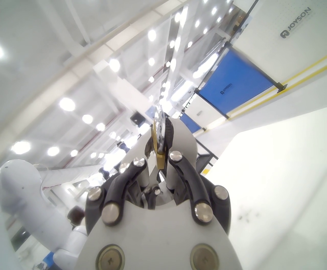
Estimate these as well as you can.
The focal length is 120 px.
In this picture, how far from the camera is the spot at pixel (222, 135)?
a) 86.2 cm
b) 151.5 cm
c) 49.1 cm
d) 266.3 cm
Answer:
d) 266.3 cm
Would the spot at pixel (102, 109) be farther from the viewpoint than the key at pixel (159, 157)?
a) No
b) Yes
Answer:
b) Yes
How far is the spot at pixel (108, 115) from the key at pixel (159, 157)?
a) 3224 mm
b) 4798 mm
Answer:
b) 4798 mm
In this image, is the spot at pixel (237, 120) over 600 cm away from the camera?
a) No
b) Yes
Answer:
a) No
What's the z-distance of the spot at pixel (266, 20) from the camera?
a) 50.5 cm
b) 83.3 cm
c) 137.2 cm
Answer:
c) 137.2 cm
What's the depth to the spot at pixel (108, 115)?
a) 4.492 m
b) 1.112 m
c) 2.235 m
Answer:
a) 4.492 m
